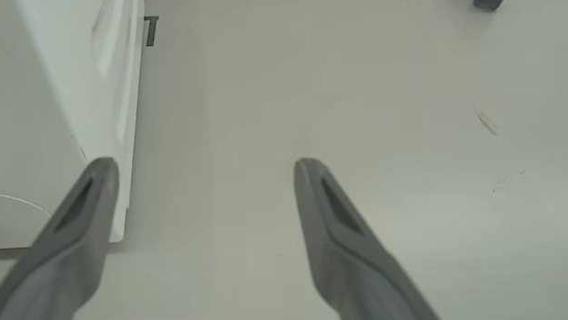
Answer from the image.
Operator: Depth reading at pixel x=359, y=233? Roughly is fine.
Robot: Close to 9 centimeters.
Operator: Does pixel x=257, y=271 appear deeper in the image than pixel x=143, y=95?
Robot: no
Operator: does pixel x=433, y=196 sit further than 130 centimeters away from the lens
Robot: no
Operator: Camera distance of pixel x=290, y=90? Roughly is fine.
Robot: I'd estimate 63 centimeters.
